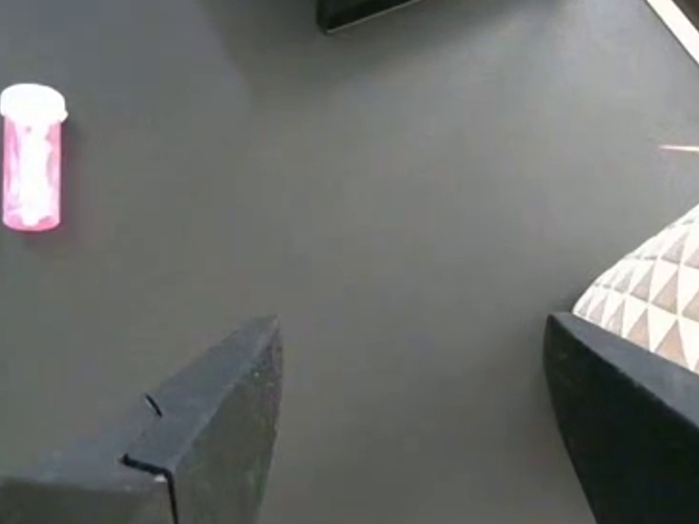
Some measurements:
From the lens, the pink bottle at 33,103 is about 28 cm away.
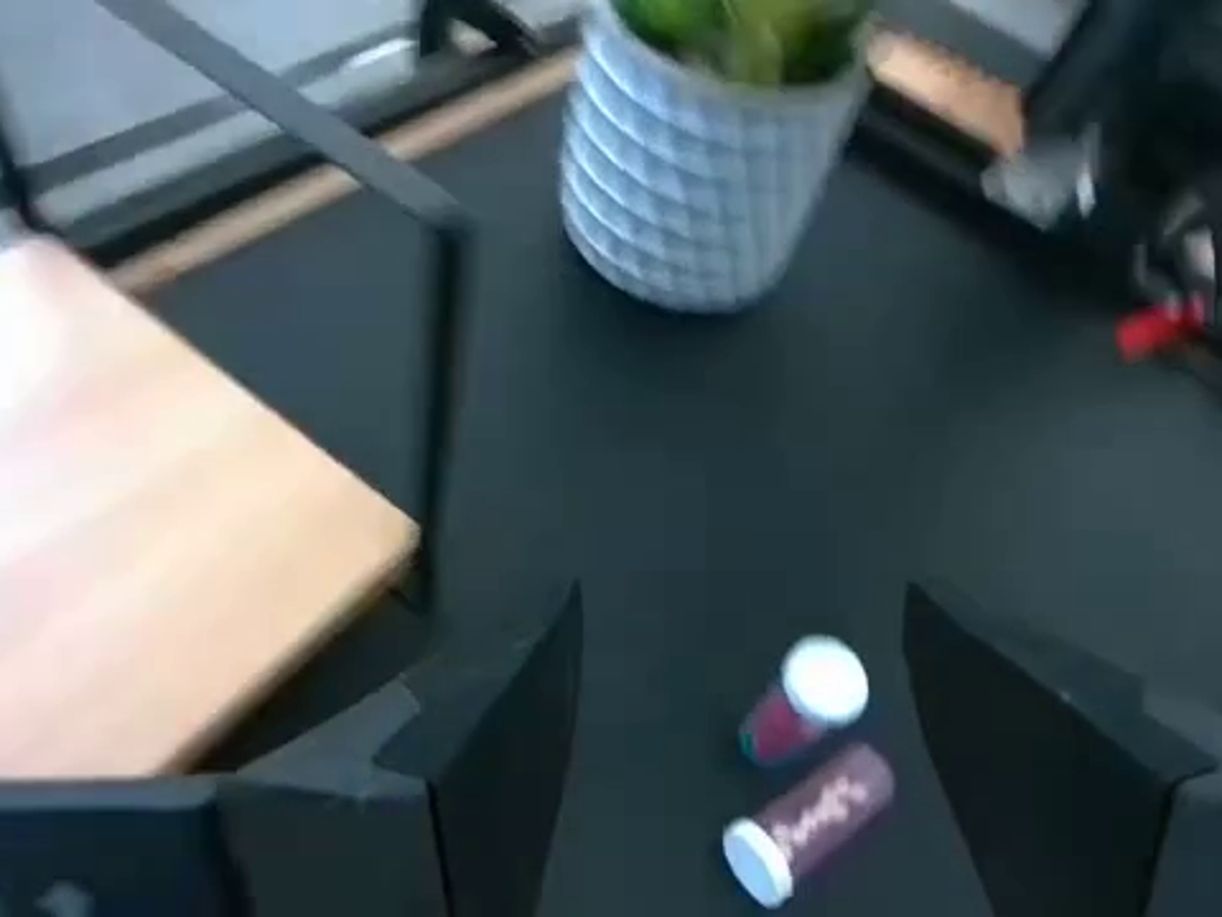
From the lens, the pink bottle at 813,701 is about 26 cm away.
